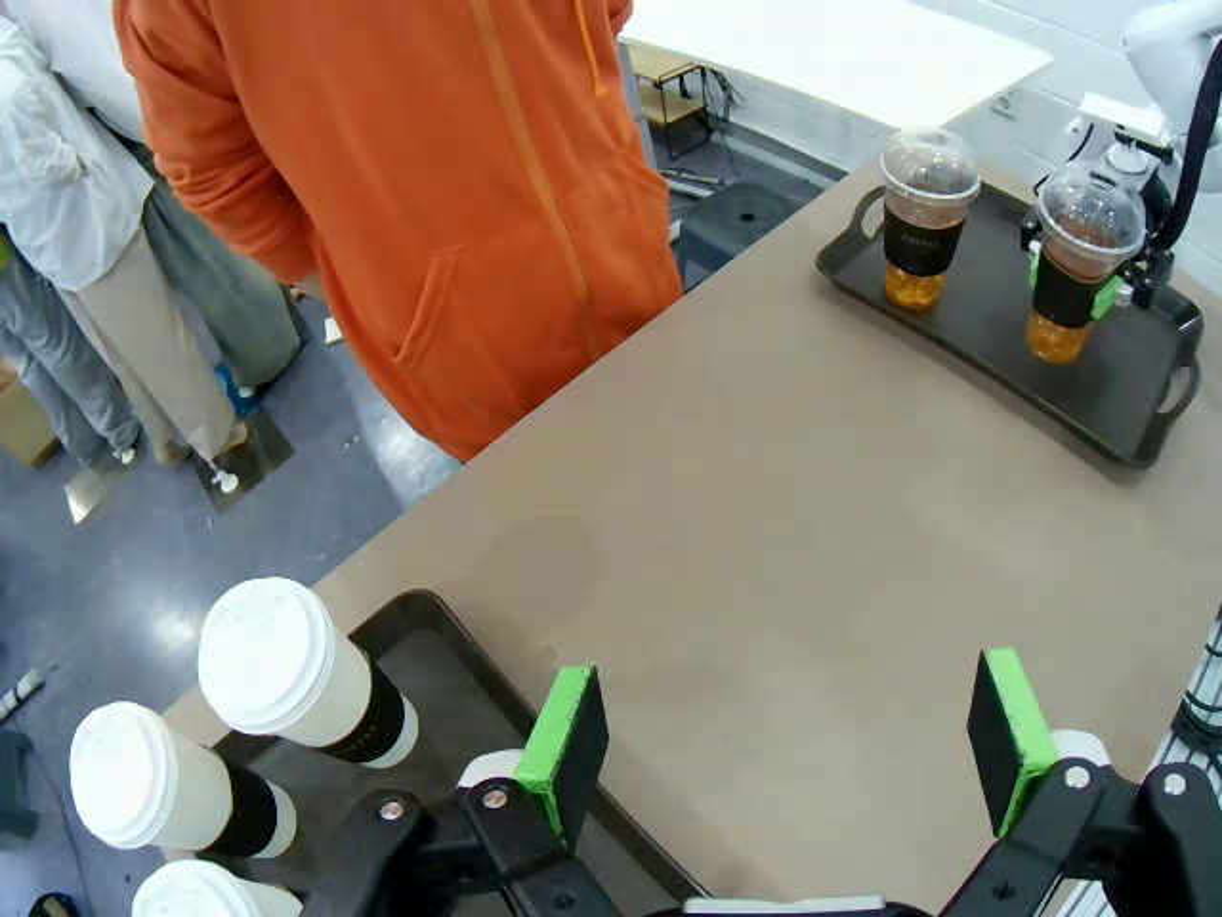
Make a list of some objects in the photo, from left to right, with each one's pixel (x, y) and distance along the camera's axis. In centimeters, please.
1. cardboard box: [25, 432]; 190.1 cm
2. white paper cup: [134, 782]; 29.5 cm
3. white paper cup: [273, 660]; 33.0 cm
4. black tray: [466, 709]; 47.6 cm
5. white table: [884, 62]; 98.4 cm
6. clear plastic cup: [930, 174]; 51.9 cm
7. clear plastic cup: [1093, 220]; 38.5 cm
8. black tray: [1137, 373]; 54.6 cm

